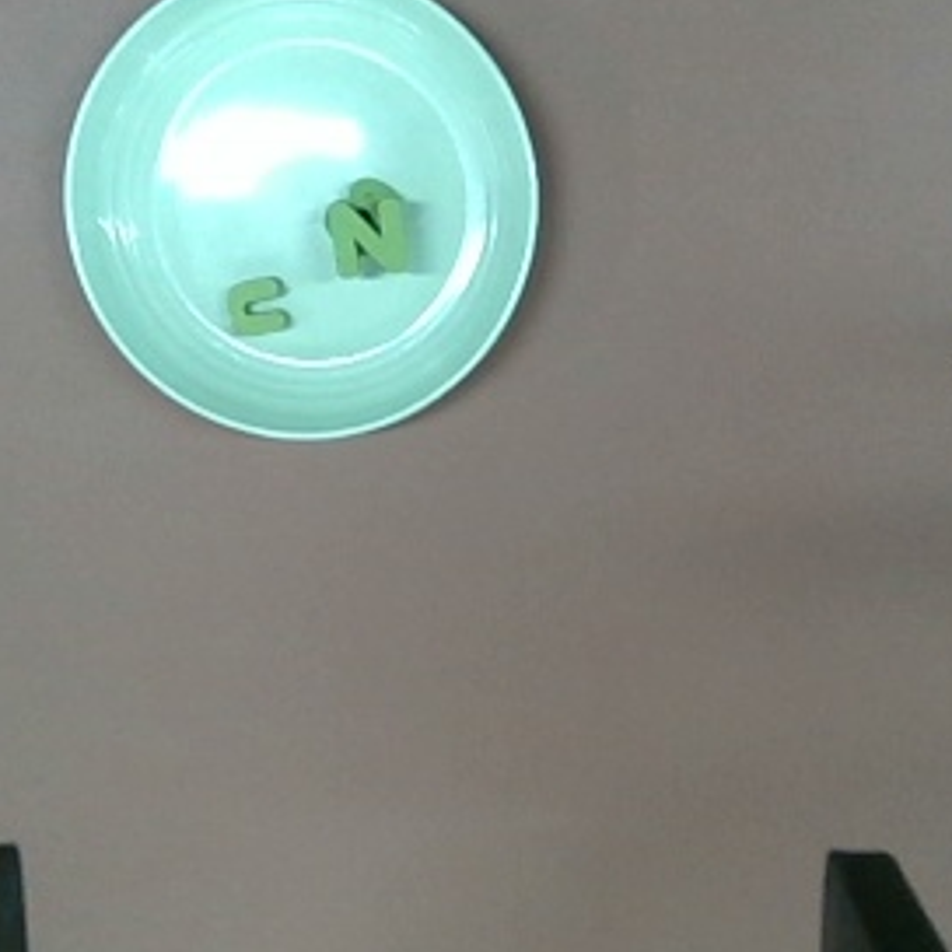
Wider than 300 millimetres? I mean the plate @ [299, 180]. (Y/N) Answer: N
